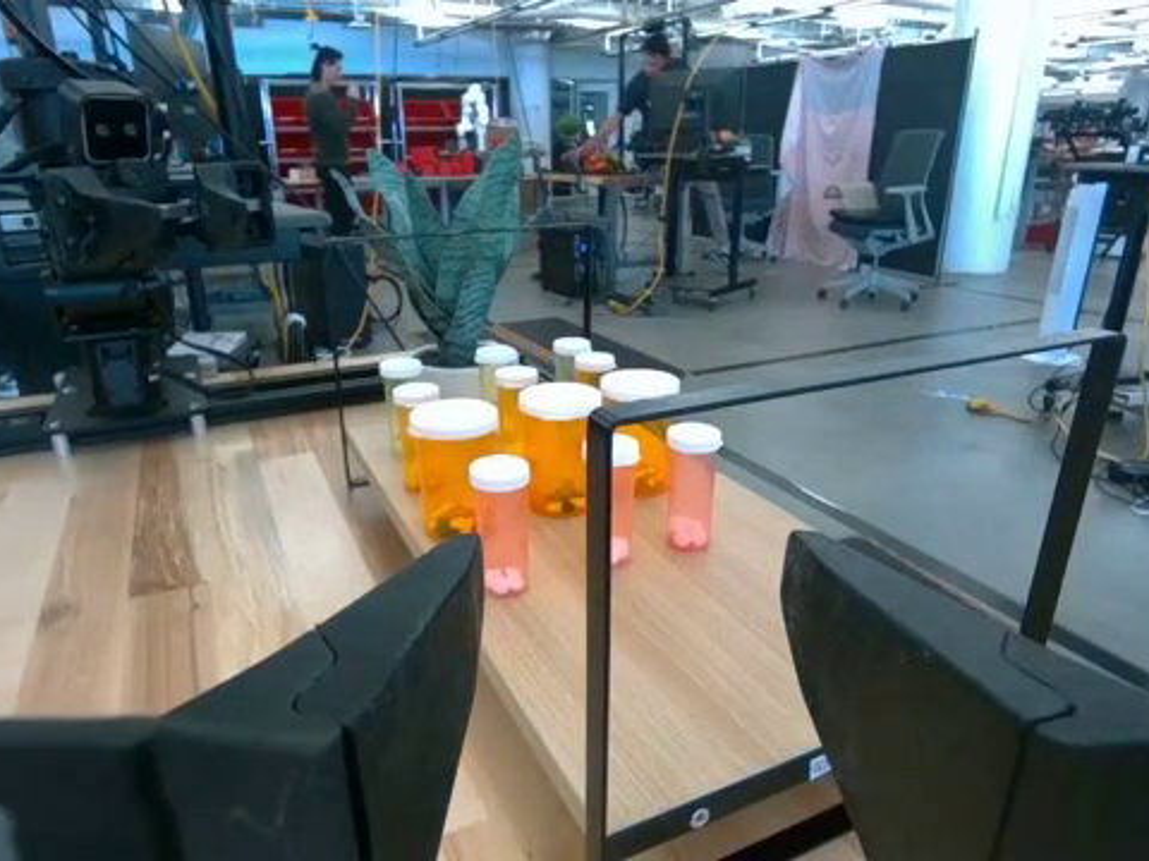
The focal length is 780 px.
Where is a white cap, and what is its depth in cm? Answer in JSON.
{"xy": [463, 417], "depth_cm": 39.1}
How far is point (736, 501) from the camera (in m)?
0.45
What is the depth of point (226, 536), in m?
0.51
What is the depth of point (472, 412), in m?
0.40
